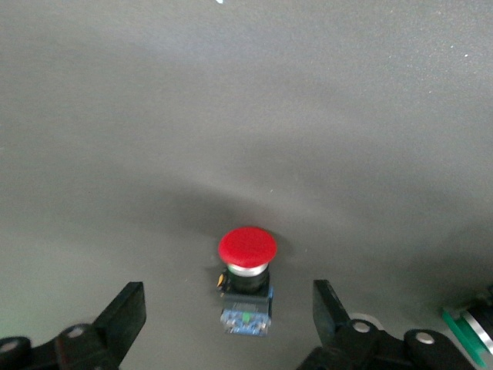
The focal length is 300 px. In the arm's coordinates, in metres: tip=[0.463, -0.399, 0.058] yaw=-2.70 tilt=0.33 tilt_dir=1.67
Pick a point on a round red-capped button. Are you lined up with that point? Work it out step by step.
Round red-capped button: pixel (249, 247)
Spot straight below the gripper: (237, 269)
Error right in the image ≈ 0.007 m
Error up in the image ≈ 0.010 m
Image right, in the arm's axes = (cos(yaw), sin(yaw)) = (cos(-2.70), sin(-2.70)) = (-0.904, -0.427)
Image up, in the arm's axes = (-sin(yaw), cos(yaw)) = (0.427, -0.904)
Move = error right × image right + error up × image up = 0.007 × (-0.904, -0.427) + 0.010 × (0.427, -0.904) = (-0.002, -0.012) m
Goal = tip + move = (0.463, -0.399) + (-0.002, -0.012) = (0.461, -0.411) m
Length of the move = √((-0.002)² + (-0.012)²) = 0.012 m
Lined up (within 0.02 m)? 0.012 < 0.02, so yes
